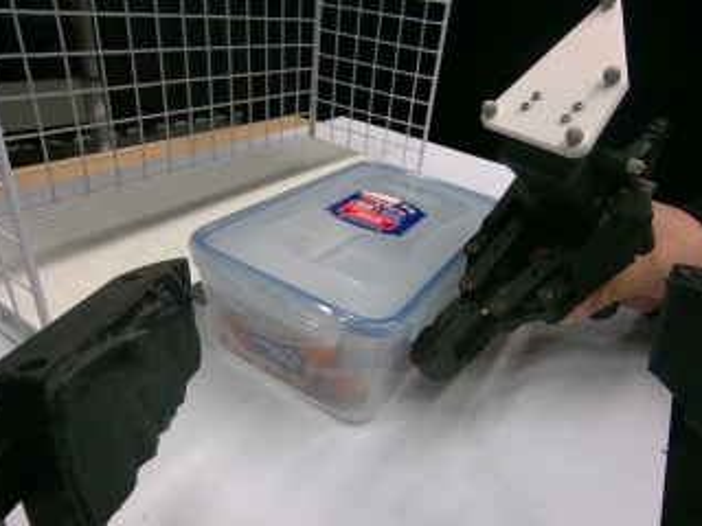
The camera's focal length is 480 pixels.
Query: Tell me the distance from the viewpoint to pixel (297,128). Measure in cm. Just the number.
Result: 67.2
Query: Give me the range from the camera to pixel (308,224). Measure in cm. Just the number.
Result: 26.9
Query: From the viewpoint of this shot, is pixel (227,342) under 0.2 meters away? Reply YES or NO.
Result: NO
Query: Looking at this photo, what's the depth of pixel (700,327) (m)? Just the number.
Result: 0.074
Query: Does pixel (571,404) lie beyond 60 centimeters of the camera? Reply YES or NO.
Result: NO
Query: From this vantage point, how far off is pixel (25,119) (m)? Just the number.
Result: 0.421
